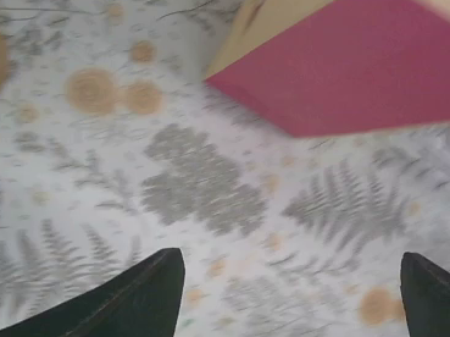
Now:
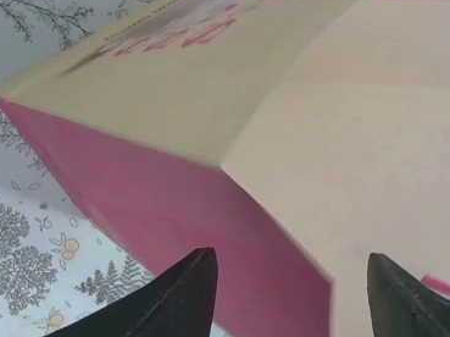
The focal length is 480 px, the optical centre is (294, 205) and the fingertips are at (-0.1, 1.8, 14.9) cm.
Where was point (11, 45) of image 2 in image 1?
[204, 41]
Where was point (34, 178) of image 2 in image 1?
[237, 133]
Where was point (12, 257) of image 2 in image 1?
[236, 193]
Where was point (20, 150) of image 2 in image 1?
[224, 114]
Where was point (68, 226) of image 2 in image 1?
[268, 164]
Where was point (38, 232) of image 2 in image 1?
[249, 172]
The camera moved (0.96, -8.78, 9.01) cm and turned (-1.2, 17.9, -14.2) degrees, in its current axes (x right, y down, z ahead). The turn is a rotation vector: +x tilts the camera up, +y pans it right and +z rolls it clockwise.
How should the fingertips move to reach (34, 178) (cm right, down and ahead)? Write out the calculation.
Same point in image 1: (237, 133)
Lens distortion: small
Without the rotation = (237, 133) rotated by (1.2, -17.9, 14.2) degrees = (98, 84)
Parallax in y = 84 - 178 = -94 px
Pixels from centre = 84 - 205 = -121 px
Depth = (focal length × move down - pixels from centre × move ahead) / parallax = (480 × (-8.78) - (-121) × 9.01) / (-94) = (-4214.4 - (-1090.21)) / (-94) = -3124.19 / (-94) = 33.2 cm
Right of the camera = (x - centre x) × depth / focal length = (34 - 294) × 33.2 / 480 = -18.0 cm
Down from the camera = (y - centre y) × depth / focal length = (178 - 205) × 33.2 / 480 = -1.9 cm
Offset = (right, down, depth) - fingertips = (-18.0, -1.9, 33.2) - (-0.1, 1.8, 14.9) = (-17.9, -3.7, 18.3) cm
Between the fingers? no
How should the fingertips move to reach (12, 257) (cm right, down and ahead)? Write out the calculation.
Same point in image 1: (236, 193)
Lens distortion: small
Without the rotation = (236, 193) rotated by (1.2, -17.9, 14.2) degrees = (81, 146)
Parallax in y = 146 - 257 = -111 px
Pixels from centre = 146 - 205 = -59 px
Depth = (focal length × move down - pixels from centre × move ahead) / parallax = (480 × (-8.78) - (-59) × 9.01) / (-111) = (-4214.4 - (-531.59)) / (-111) = -3682.81 / (-111) = 33.2 cm
Right of the camera ≈ -19.7 cm
Down from the camera ≈ 3.6 cm
Offset = (right, down, depth) - fingertips = (-19.7, 3.6, 33.2) - (-0.1, 1.8, 14.9) = (-19.6, 1.8, 18.3) cm
Between the fingers? no
